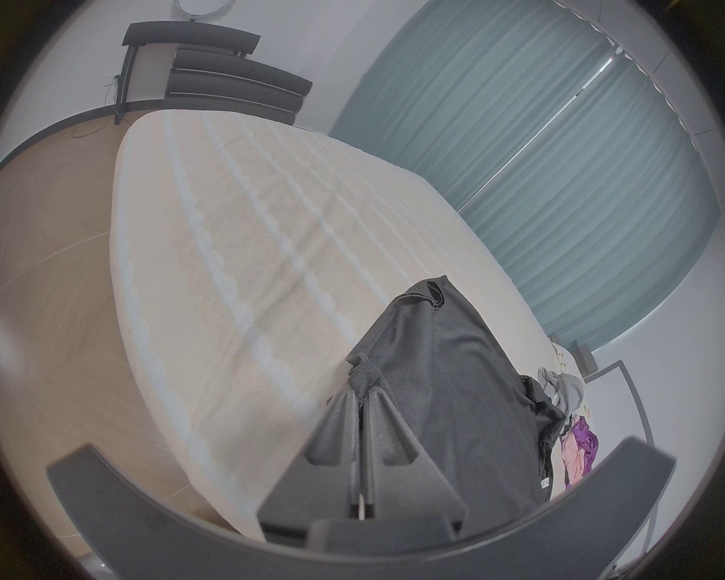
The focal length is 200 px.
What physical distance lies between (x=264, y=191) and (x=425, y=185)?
1.068m

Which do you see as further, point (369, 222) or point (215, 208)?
point (369, 222)

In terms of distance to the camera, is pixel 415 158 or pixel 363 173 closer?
pixel 363 173

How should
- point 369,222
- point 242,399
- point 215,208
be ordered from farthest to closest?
point 369,222, point 215,208, point 242,399

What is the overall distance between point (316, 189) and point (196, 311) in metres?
0.260

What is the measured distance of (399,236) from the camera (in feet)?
1.209

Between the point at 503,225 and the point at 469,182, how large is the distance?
1.386ft

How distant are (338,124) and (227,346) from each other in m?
2.459

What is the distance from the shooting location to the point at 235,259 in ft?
0.518

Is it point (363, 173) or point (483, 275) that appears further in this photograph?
point (483, 275)

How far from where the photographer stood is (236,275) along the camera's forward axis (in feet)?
0.496

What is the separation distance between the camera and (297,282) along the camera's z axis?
18.4 cm

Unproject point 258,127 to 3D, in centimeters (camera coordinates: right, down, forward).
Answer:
(-22.7, -35.8, 32.2)

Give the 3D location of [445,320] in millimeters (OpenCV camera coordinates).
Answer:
(131, 48, 292)

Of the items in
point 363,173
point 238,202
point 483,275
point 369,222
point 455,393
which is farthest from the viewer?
point 483,275

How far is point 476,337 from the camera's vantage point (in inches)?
12.35

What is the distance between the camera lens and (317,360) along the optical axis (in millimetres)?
153

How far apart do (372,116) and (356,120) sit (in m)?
0.195

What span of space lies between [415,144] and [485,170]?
0.620 m

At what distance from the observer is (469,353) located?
0.917 feet

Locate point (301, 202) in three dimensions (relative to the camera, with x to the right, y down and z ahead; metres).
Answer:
(-0.085, -0.124, 0.256)

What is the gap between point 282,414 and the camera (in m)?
0.115

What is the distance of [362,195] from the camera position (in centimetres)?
38.7
